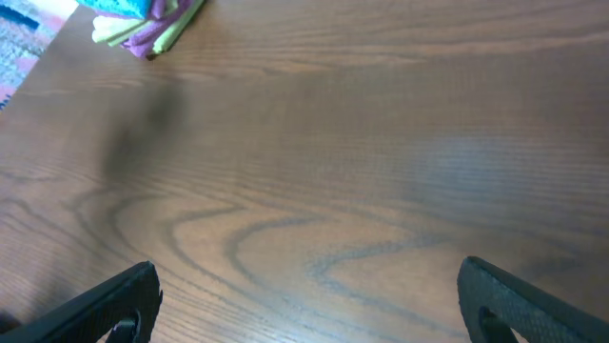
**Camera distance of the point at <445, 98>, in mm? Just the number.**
288

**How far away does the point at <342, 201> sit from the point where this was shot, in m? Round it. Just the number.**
0.28

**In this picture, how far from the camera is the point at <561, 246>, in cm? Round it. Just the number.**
21

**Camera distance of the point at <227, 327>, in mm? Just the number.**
275

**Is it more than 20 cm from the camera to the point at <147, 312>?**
no

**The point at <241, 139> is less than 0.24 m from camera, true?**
no

